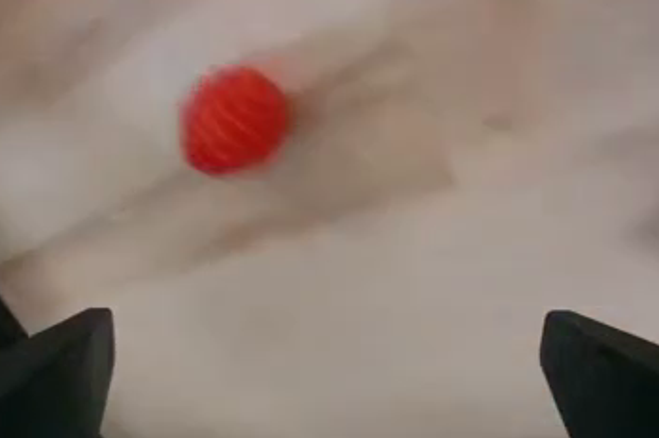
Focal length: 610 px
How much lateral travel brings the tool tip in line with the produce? About 2.0 centimetres left, I think.
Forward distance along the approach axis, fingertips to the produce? 5.6 centimetres from the fingertips.
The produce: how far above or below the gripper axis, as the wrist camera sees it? You need 2.8 centimetres up.
